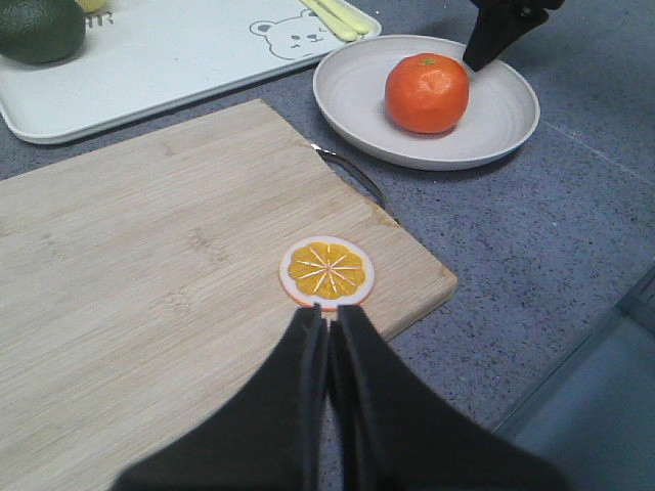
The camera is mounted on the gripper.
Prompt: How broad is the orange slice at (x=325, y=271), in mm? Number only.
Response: 57

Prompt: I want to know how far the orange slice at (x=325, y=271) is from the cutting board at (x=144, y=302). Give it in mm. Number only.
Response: 106

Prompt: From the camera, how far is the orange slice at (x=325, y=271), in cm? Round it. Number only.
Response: 30

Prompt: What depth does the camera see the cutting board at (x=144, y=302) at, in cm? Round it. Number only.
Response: 29

